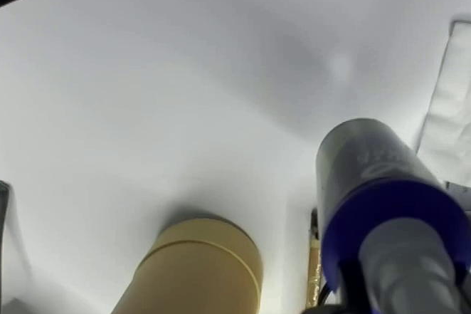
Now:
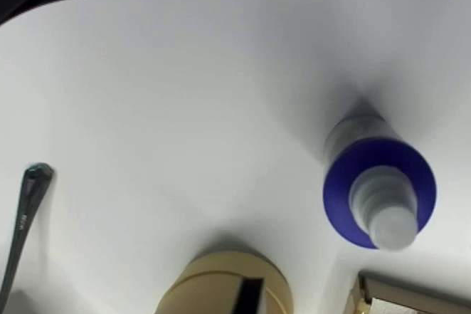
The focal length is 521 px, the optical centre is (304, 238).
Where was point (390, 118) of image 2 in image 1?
[301, 58]
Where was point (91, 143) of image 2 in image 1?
[34, 151]
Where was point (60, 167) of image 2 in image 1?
[13, 181]
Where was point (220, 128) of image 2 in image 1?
[146, 108]
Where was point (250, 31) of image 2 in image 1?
[145, 8]
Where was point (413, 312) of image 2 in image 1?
hidden
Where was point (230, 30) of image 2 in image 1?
[127, 12]
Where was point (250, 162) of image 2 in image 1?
[182, 133]
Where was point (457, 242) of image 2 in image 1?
hidden
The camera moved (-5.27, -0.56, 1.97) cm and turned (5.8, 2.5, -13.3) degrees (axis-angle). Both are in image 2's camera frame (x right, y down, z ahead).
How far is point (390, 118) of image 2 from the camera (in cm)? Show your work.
Match in image 1: (301, 58)
Lens distortion: small
Without the rotation = (301, 58) rotated by (-5.8, -2.5, 13.3) degrees = (313, 116)
Disparity in x = 313 - 390 = -77 px
Pixels from centre = 313 - 304 = 9 px
Depth = (focal length * move right - pixels from centre * move ahead) / disparity = (521 * (-5.27) - 9 * 1.97) / (-77) = (-2745.67 - 17.73) / (-77) = -2763.4 / (-77) = 35.9 cm
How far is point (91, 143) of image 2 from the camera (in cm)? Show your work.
Match in image 1: (34, 151)
Lens distortion: small
Without the rotation = (34, 151) rotated by (-5.8, -2.5, 13.3) degrees = (31, 140)
Disparity in x = 31 - 91 = -60 px
Pixels from centre = 31 - 304 = -273 px
Depth = (focal length * move right - pixels from centre * move ahead) / disparity = (521 * (-5.27) - (-273) * 1.97) / (-60) = (-2745.67 - (-537.81)) / (-60) = -2207.86 / (-60) = 36.8 cm
